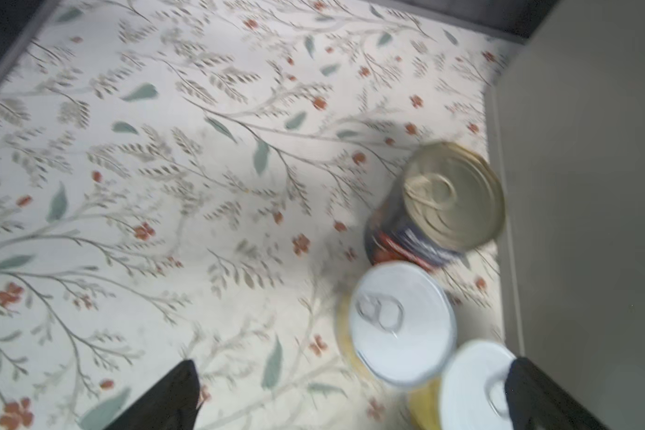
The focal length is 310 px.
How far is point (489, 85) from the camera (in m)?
0.410
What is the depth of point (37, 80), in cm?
28.9
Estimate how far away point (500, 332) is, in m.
0.285
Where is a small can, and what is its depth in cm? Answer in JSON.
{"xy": [440, 213], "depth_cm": 20.0}
